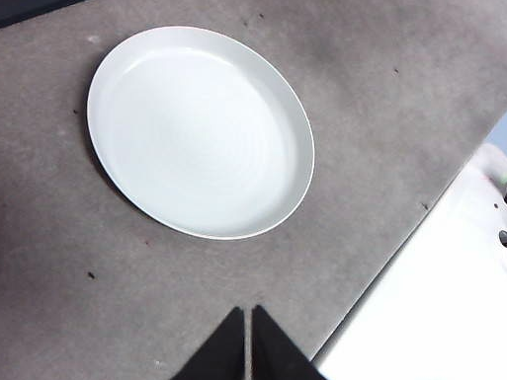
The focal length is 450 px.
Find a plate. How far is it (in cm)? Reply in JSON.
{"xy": [200, 131], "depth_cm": 36.4}
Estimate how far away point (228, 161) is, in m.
0.366
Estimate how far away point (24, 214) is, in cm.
29.1
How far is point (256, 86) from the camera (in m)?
0.401
